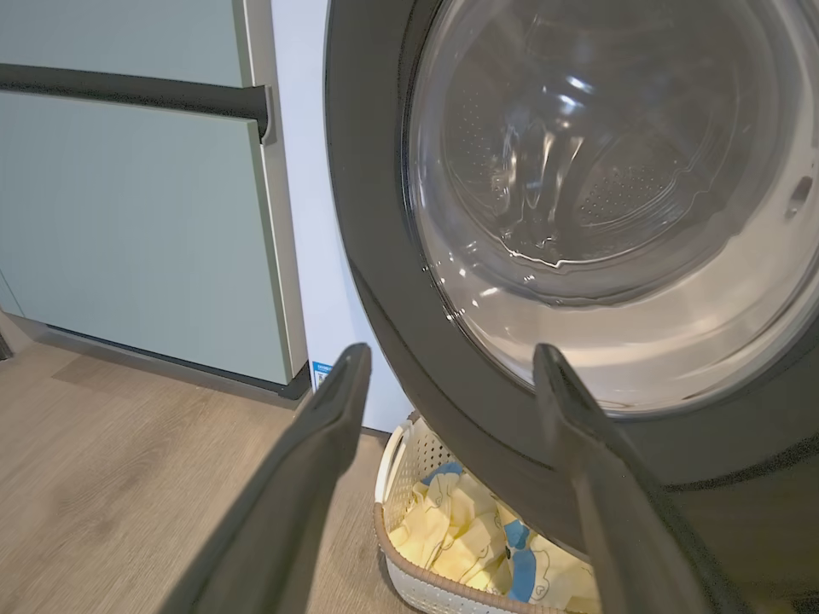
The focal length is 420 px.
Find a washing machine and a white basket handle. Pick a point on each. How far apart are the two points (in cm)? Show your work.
Washing machine: pixel (662, 186), depth ~ 38.2 cm
White basket handle: pixel (400, 433), depth ~ 49.3 cm
Difference in the image plane ~ 36.5 cm
Depth difference = 49.3 - 38.2 = 11.1 cm
Straight-line distance = sqrt(difference in the image plane**2 + depth difference**2) = sqrt(36.5**2 + 11.1**2) = 38.2 cm
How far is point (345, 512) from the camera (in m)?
0.566
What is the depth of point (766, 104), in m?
0.324
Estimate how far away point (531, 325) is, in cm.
49.2
